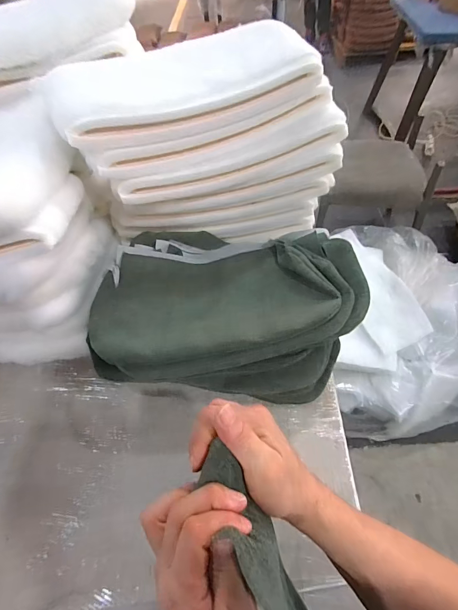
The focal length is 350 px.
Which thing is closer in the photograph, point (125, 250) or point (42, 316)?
point (42, 316)

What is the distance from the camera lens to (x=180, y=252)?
2.509ft

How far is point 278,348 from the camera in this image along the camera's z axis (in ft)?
1.930

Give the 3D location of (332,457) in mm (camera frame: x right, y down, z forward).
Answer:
(185, 274, 624)

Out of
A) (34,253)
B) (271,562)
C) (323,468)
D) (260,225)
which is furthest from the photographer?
(260,225)

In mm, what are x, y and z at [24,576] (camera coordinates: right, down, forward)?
(-315, 419, 536)

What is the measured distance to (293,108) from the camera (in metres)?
0.647

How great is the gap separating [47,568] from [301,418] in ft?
1.572

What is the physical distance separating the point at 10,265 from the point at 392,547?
594 millimetres

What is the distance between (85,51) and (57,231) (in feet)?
1.373

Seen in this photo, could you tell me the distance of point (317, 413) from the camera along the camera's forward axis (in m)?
0.668

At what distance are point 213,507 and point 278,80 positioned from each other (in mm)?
638

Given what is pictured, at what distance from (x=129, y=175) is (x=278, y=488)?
545 mm

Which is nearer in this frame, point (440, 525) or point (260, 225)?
point (260, 225)

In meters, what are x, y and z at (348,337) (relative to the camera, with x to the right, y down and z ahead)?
(0.442, 0.121, 1.292)

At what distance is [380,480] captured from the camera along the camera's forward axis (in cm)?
126.2

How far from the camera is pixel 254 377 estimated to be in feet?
2.123

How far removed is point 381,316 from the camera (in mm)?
1378

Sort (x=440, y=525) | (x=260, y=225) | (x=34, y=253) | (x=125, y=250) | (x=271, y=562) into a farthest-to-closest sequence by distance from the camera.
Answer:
1. (x=440, y=525)
2. (x=260, y=225)
3. (x=125, y=250)
4. (x=34, y=253)
5. (x=271, y=562)

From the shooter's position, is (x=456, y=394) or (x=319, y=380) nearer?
(x=319, y=380)

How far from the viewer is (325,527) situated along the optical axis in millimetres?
302

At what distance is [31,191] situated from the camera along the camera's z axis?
1.731 feet

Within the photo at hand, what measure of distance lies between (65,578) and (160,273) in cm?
53.8
